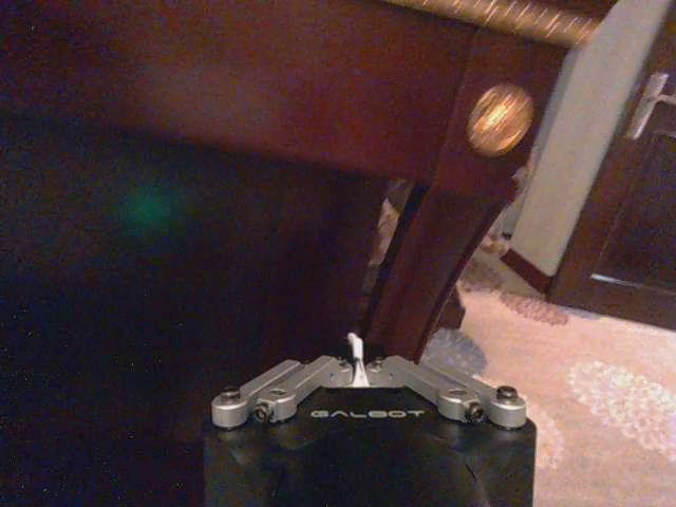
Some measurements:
Question: So how far away from us is the curved leg at (x=439, y=244) in this picture? (Unit: cm)
Answer: 36.3 cm

Question: Who's closer to the camera, the point at (x=604, y=283) or the point at (x=548, y=352)?
Answer: the point at (x=548, y=352)

Question: Say whether the point at (x=391, y=300) is located less than 66 cm from the camera that shot this. Return a boolean.
Answer: true

Question: Is the point at (x=499, y=286) farther from the camera than the point at (x=336, y=111)? Return a boolean.
Answer: true

Question: What's the distance from my viewpoint to the point at (x=244, y=54)? (Unit: cm)
Answer: 25.8 cm

Question: Work out how far the point at (x=600, y=43) is from the camera's viewpoint. (Unit: cm)
Answer: 190.3 cm

